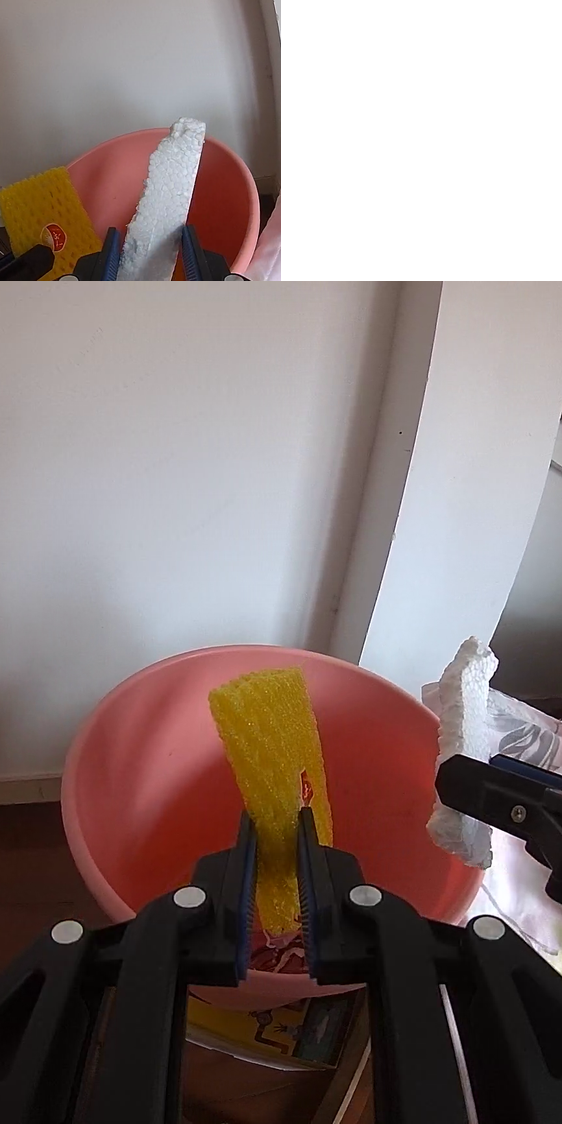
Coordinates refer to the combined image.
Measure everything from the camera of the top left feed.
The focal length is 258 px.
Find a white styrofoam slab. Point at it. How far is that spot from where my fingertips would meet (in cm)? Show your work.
Where the fingertips would meet: at (152, 238), depth ≈ 12.9 cm
White styrofoam slab: at (163, 213), depth ≈ 12.3 cm
Ahead = object depth - fingertip depth = 12.3 - 12.9 = -0.6 cm
Right of the fingertips ≈ 0.5 cm
Down from the fingertips ≈ -1.4 cm
Straight-line distance = √(ahead² + right² + down²) = √((-0.6)² + 0.5² + (-1.4)²) = 1.6 cm
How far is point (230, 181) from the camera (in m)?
0.220
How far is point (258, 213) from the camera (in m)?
0.165
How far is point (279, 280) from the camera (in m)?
0.150
